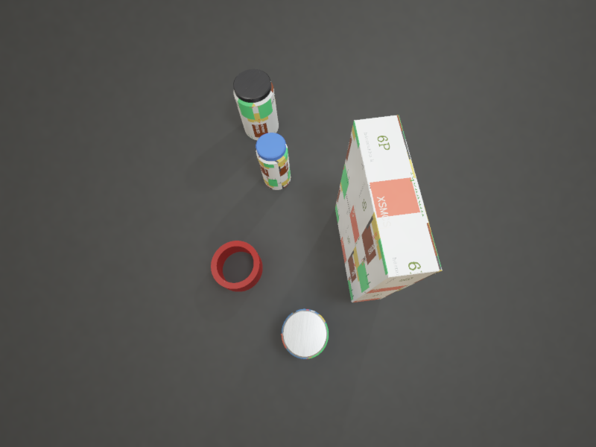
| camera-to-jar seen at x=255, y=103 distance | 65.7 cm |
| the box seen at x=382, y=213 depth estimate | 37.4 cm |
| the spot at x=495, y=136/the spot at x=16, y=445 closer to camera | the spot at x=16, y=445 |
